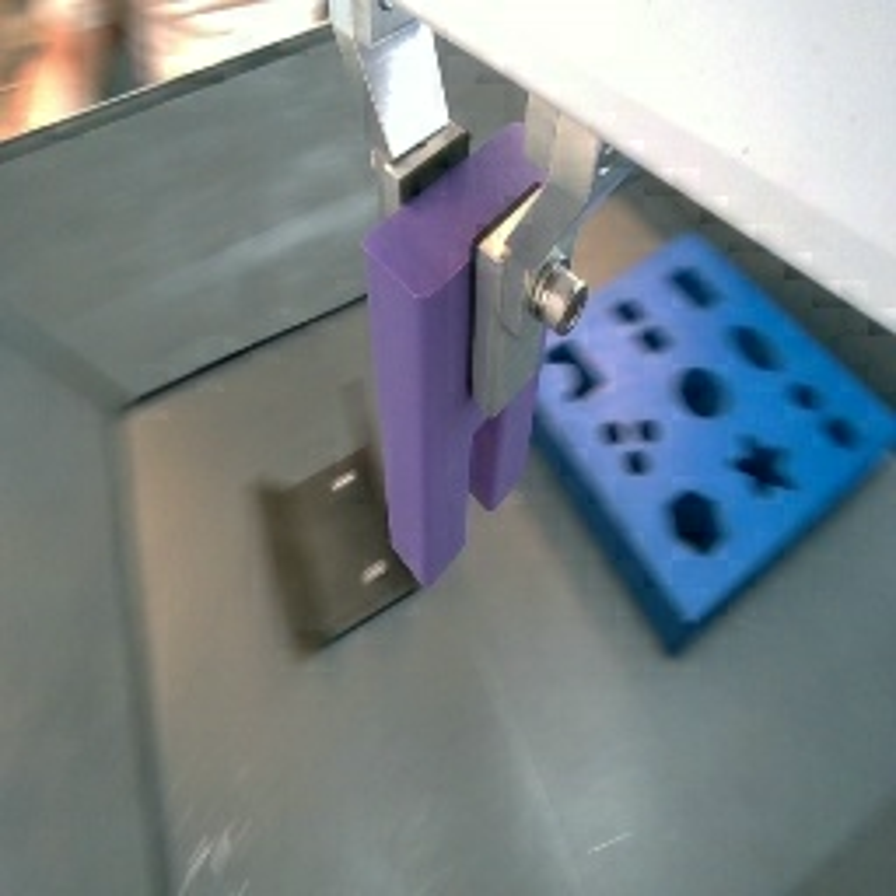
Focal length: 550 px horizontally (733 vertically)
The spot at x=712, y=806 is 0.0 cm above the work surface.
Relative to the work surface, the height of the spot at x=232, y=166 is 10.5 cm.
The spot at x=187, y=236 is 7.8 cm above the work surface.
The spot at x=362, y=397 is 0.0 cm above the work surface.
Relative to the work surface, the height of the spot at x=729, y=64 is 37.9 cm.
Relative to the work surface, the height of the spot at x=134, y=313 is 4.9 cm.
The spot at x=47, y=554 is 5.0 cm above the work surface.
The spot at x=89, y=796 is 3.6 cm above the work surface.
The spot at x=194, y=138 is 12.8 cm above the work surface.
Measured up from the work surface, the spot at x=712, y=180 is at 37.0 cm.
